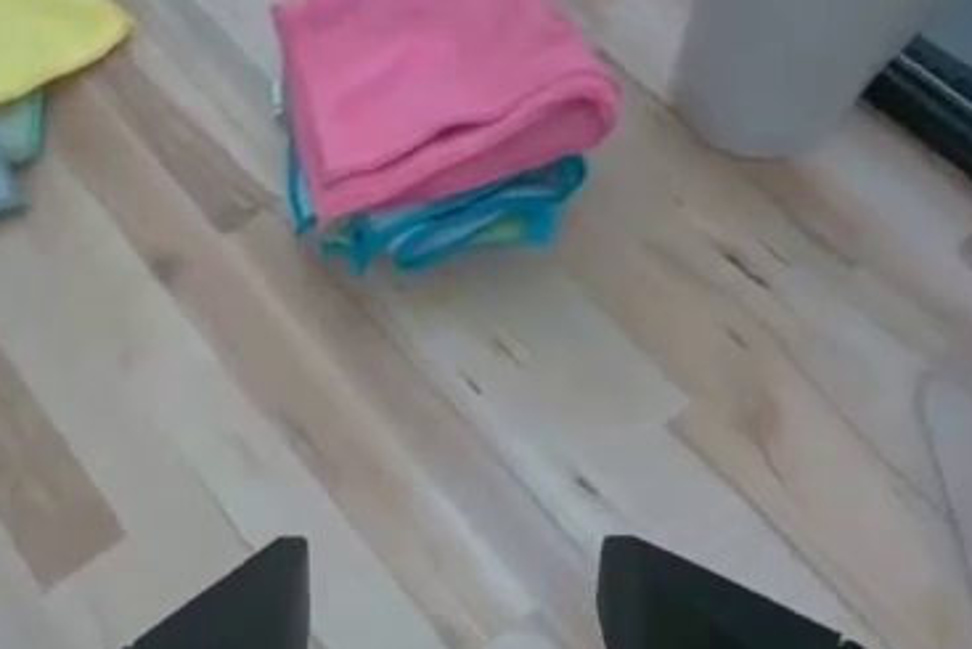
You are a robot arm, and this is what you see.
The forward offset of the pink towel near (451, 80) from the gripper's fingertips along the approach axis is 36.1 cm.
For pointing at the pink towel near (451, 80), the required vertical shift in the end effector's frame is up.
